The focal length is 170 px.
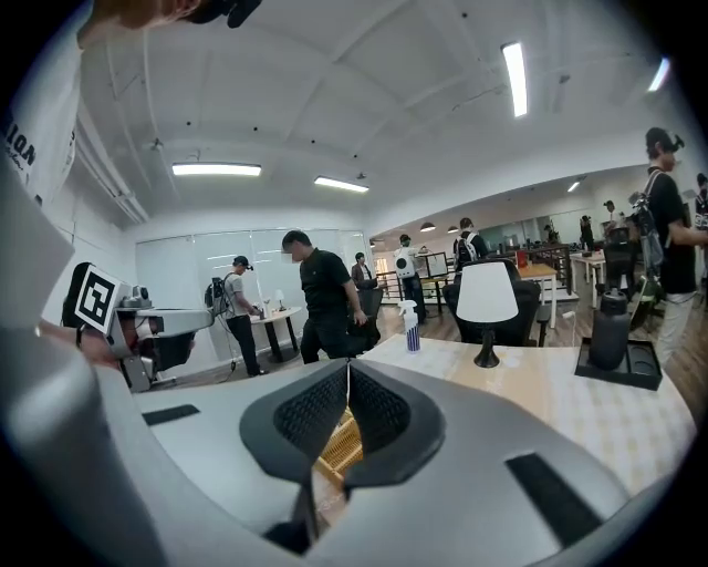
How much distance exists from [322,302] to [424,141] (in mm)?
3902

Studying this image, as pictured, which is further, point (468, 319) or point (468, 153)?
point (468, 153)

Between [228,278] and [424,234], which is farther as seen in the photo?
[424,234]

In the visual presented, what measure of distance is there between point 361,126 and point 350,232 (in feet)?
8.50

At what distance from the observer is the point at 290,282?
3.37 metres

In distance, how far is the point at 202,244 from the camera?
94.84 inches

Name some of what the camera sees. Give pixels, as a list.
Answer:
- holder (335, 443)

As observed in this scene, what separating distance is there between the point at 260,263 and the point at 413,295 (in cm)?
293.7

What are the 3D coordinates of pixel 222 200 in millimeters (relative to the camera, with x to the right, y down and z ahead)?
(-2502, -1529, 2627)

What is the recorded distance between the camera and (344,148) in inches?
117.06

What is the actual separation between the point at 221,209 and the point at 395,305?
4.79 metres

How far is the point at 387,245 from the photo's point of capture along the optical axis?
5132 mm

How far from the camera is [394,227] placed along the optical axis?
4.19 meters

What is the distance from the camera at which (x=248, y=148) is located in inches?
85.57

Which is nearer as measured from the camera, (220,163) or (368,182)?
(220,163)

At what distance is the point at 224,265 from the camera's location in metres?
2.63

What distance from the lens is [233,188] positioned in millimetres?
2741

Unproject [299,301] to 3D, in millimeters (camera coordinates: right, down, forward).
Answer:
(-1100, 473, 3438)
